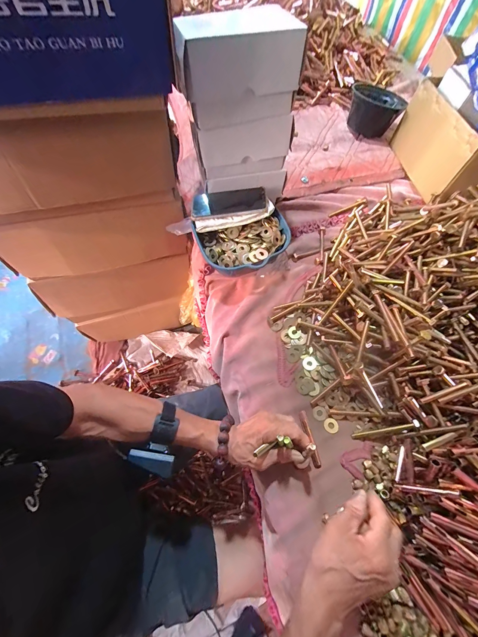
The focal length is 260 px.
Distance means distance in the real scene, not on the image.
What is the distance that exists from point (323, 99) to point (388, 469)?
1.042 meters

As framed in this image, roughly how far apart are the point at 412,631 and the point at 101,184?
809 mm

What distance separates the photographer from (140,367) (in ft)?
2.993

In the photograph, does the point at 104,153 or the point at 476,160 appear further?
the point at 476,160

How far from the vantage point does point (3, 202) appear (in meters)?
0.421

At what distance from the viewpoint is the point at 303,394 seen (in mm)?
469

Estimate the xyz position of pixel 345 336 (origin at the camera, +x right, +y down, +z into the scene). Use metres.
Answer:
(0.205, 0.035, 0.497)

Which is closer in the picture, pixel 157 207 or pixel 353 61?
pixel 157 207

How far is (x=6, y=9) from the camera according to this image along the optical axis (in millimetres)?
250

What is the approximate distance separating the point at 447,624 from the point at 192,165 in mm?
964

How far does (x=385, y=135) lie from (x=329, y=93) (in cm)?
24.4

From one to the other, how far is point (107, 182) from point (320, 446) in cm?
59.3

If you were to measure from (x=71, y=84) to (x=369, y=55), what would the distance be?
1.047 m

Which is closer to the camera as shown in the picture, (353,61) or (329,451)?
(329,451)

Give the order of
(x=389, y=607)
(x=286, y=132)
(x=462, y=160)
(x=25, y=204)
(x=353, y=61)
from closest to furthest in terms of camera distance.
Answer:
1. (x=389, y=607)
2. (x=25, y=204)
3. (x=286, y=132)
4. (x=462, y=160)
5. (x=353, y=61)

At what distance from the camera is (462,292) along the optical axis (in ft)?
1.672

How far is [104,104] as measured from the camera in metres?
0.343

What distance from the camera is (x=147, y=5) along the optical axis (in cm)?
33.7

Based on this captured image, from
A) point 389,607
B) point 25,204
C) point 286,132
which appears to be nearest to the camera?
point 389,607

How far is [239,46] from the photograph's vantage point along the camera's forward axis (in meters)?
0.365

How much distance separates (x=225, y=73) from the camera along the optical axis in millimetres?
383

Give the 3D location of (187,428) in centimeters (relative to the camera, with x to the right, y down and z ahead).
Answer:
(-7.9, 16.8, 39.4)

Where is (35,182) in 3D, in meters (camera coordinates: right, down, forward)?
(-0.330, -0.221, 0.417)
